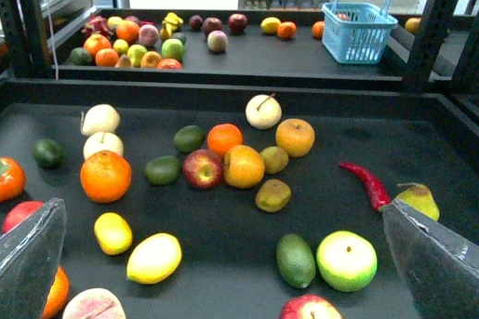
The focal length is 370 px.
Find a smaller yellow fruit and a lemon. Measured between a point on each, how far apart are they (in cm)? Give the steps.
Smaller yellow fruit: pixel (113, 232), depth ~ 60.3 cm
Lemon: pixel (154, 257), depth ~ 55.4 cm
Gap across the image ~ 7.6 cm
Depth gap = 60.3 - 55.4 = 4.9 cm
Straight-line distance = sqrt(gap across the image**2 + depth gap**2) = sqrt(7.6**2 + 4.9**2) = 9.0 cm
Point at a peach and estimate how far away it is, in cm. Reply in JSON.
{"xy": [95, 317], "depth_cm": 45.3}
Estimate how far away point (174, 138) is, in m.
0.893
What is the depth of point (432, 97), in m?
1.014
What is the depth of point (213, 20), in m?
1.822
